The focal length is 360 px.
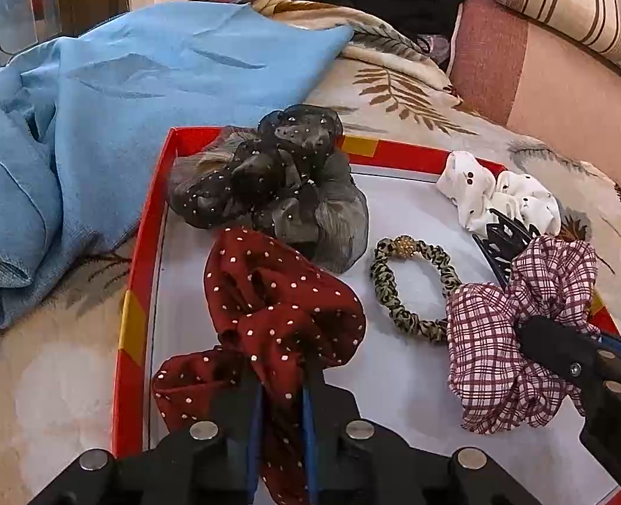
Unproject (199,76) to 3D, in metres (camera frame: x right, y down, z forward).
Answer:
(-0.112, -0.183, 0.329)

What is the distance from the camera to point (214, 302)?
11.6 cm

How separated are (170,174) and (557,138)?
1.831ft

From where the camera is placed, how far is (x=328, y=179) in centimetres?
18.2

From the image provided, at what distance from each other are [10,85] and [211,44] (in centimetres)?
24.6

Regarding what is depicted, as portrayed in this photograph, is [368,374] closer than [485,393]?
No

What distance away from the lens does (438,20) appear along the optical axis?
499 millimetres

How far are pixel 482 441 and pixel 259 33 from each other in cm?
48.9

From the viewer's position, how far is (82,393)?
12.1 centimetres

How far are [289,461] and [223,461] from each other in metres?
0.033

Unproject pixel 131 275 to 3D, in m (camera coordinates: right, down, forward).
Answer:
(-0.069, 0.008, 0.128)

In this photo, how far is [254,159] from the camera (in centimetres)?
15.0

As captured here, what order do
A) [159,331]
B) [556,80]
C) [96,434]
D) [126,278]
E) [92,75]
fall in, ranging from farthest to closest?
[556,80] → [92,75] → [126,278] → [159,331] → [96,434]

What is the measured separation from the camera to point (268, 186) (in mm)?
154

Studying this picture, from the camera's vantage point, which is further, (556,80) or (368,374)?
(556,80)

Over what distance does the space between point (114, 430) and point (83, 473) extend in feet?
0.125

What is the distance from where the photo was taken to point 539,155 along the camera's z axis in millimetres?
390

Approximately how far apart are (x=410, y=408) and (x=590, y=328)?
8.5 cm

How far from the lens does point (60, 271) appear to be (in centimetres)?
14.4

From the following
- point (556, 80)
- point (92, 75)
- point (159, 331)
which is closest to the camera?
point (159, 331)

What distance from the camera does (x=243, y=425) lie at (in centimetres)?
7.9

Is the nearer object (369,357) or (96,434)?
(96,434)

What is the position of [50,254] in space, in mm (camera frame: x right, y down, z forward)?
(-124, 0, 142)
